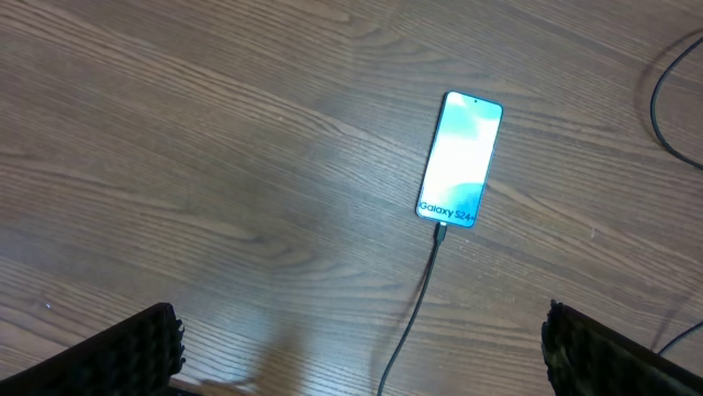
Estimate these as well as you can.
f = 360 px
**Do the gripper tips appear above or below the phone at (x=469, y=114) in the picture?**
Below.

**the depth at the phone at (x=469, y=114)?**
0.432 m.

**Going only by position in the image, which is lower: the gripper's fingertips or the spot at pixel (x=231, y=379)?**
The spot at pixel (x=231, y=379).

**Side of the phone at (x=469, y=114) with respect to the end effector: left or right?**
Right.

